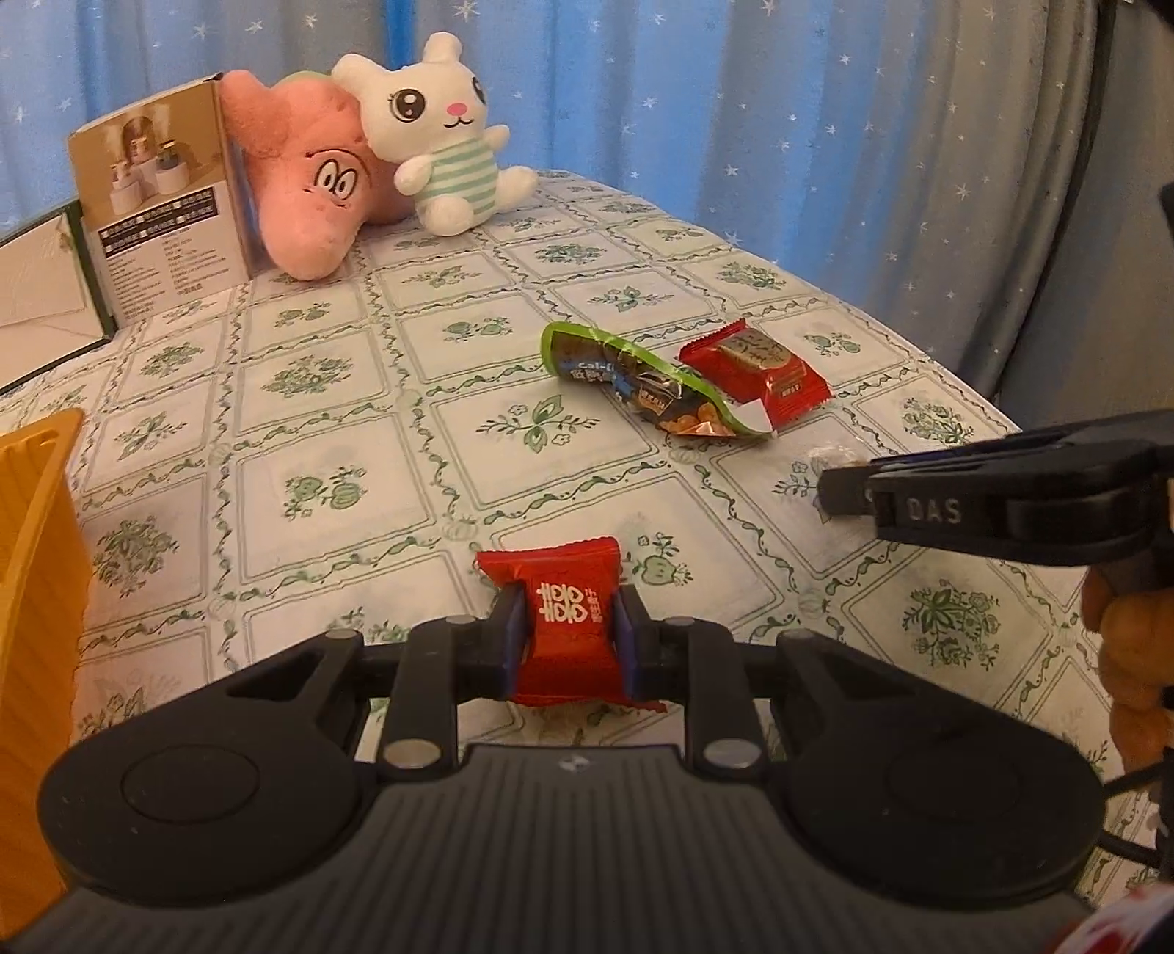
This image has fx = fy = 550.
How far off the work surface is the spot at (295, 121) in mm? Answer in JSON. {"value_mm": 119}
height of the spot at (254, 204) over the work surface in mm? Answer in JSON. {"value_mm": 55}
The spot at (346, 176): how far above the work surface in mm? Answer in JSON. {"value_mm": 62}
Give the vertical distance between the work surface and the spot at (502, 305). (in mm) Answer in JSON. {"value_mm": 0}
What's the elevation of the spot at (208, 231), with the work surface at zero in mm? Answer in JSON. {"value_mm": 51}
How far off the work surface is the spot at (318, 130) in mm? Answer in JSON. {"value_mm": 106}
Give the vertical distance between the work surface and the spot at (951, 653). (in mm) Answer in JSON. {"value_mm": 0}
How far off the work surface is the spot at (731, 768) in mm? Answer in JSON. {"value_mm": 96}
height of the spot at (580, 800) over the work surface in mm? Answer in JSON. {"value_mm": 99}
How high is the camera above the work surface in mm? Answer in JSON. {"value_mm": 162}
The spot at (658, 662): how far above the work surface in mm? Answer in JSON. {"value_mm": 68}
